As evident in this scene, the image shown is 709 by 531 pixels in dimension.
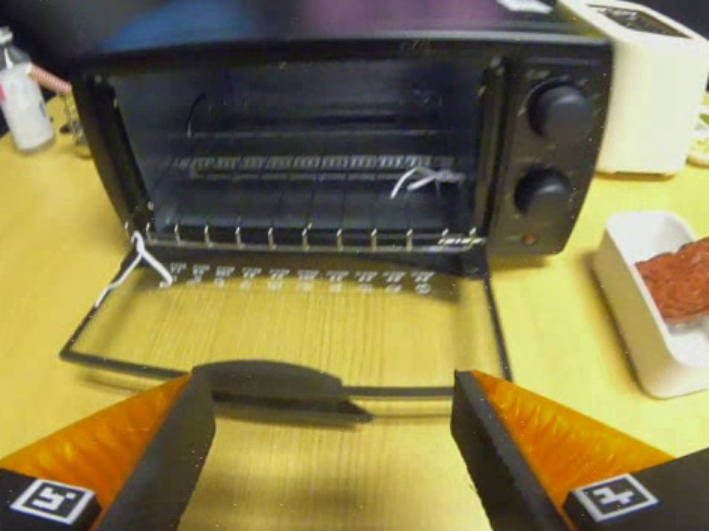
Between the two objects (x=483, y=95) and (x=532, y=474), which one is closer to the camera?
(x=532, y=474)

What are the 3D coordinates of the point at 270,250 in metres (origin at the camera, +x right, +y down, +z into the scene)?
(-0.059, -0.011, 0.345)

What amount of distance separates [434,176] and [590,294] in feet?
0.520

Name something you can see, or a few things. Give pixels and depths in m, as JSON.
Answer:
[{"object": "toaster oven door", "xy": [285, 324], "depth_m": 0.312}]

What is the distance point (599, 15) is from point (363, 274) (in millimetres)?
380

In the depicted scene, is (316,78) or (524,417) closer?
(524,417)

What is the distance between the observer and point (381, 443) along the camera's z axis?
0.251 meters

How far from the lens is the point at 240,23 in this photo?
258mm

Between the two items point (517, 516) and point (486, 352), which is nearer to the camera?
point (517, 516)

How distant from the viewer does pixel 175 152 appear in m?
0.370

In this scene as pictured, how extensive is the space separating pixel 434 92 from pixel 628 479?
0.420 metres

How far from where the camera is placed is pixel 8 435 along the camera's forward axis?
237 mm

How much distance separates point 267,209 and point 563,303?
0.227m

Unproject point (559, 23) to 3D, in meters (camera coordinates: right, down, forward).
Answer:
(0.128, -0.162, 0.247)

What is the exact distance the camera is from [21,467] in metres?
0.084

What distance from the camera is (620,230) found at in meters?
0.329

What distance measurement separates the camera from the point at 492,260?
0.355 meters

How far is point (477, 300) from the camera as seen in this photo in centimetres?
31.8
